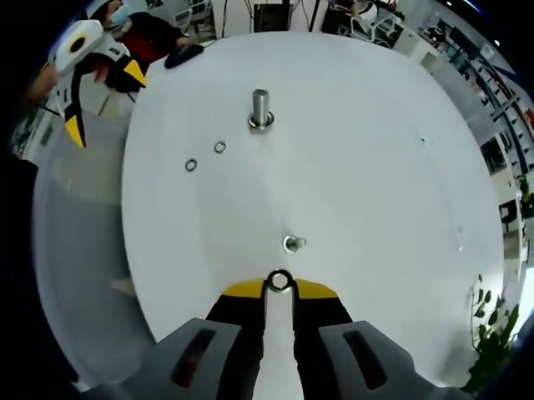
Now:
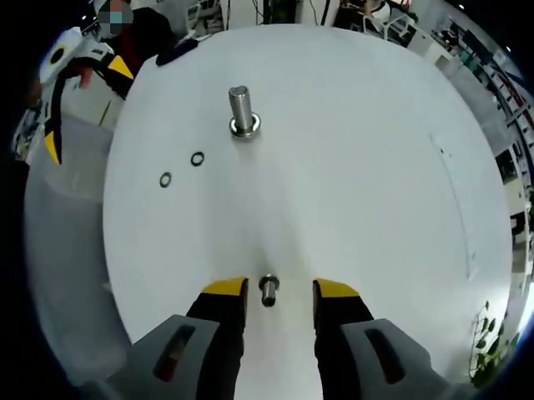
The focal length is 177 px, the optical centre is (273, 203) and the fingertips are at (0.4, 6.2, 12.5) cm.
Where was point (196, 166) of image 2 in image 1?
[219, 153]
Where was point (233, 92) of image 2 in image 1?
[256, 93]
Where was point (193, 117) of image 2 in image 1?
[211, 113]
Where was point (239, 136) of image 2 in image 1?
[256, 128]
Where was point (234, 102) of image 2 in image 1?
[256, 101]
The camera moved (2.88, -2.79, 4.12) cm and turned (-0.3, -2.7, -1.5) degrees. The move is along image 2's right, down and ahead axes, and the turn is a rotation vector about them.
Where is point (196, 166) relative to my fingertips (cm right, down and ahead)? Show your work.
In image 1: (219, 153)
Lens distortion: too large to triangulate
Depth ≈ 19.0 cm
Right of the camera ≈ -9.0 cm
Down from the camera ≈ -4.4 cm
Offset = (right, down, depth) - fingertips = (-9.0, -4.4, 19.0) - (0.4, 6.2, 12.5) = (-9.4, -10.6, 6.5) cm
Between the fingers? no
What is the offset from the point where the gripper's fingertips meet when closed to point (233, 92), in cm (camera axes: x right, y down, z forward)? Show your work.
In image 1: (256, 93)
Lens distortion: too large to triangulate
Depth ≈ 13.6 cm
Right of the camera ≈ -3.7 cm
Down from the camera ≈ -10.3 cm
Offset = (right, down, depth) - fingertips = (-3.7, -10.3, 13.6) - (0.4, 6.2, 12.5) = (-4.1, -16.5, 1.1) cm
Between the fingers? no
